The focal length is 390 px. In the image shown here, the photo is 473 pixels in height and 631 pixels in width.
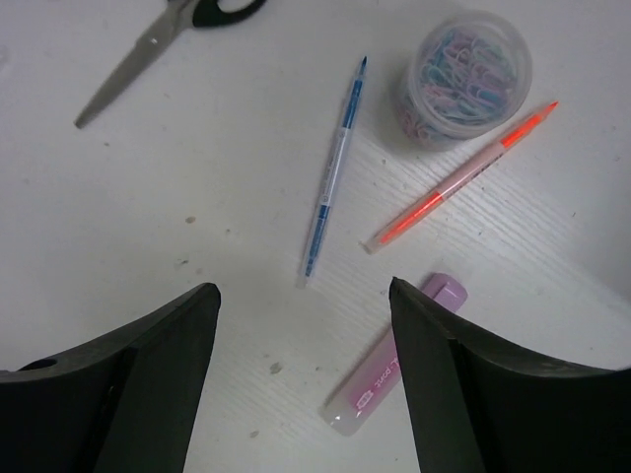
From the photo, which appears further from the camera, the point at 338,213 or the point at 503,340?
the point at 338,213

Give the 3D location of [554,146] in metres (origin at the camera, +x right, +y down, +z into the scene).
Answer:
(0.148, -0.058, 0.242)

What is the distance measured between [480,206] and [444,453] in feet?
0.611

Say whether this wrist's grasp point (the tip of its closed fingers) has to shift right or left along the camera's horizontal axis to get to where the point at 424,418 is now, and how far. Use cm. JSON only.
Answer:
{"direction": "right", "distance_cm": 3.3}

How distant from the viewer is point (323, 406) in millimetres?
249

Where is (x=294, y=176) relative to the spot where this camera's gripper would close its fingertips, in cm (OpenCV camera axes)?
(-0.9, -5.8, 9.3)

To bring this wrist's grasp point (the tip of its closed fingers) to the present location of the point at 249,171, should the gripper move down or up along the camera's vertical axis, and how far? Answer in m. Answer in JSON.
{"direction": "up", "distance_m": 0.061}

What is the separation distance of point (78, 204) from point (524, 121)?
0.930 ft

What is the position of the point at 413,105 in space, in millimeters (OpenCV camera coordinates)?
(50, -69, 200)

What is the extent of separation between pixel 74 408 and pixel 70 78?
24.6cm

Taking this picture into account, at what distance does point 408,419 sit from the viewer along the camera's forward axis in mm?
249

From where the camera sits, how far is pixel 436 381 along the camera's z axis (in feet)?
0.299

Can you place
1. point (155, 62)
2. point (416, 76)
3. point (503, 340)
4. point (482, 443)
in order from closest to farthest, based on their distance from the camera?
1. point (482, 443)
2. point (503, 340)
3. point (416, 76)
4. point (155, 62)

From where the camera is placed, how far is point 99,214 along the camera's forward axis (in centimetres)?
24.3

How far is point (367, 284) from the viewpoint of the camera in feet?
0.805

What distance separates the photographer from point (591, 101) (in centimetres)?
24.0

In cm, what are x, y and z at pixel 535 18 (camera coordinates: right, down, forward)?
(13.5, -13.7, 23.8)

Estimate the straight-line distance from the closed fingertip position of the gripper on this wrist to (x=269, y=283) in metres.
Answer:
0.100

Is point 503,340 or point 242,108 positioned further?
point 242,108

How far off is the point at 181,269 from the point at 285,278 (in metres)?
0.065

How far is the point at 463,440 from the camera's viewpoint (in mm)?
74

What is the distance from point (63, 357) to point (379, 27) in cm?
23.9

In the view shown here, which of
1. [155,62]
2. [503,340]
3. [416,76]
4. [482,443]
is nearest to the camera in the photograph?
[482,443]

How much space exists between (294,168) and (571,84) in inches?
7.10

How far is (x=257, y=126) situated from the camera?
0.790 feet

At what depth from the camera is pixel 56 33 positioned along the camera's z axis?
0.238 metres

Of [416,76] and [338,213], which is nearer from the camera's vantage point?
[416,76]
